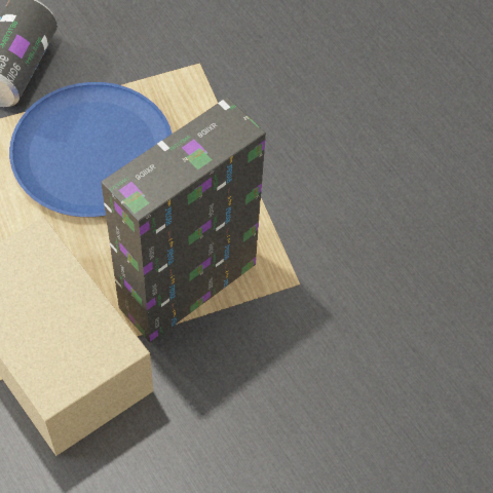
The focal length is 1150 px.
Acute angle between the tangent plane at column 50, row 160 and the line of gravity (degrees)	90°
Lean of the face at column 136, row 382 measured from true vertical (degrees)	0°
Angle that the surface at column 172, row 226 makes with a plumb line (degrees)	0°
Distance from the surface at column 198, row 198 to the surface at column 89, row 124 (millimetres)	339 millimetres
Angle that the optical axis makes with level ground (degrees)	60°
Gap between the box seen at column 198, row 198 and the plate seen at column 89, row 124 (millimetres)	83 millimetres
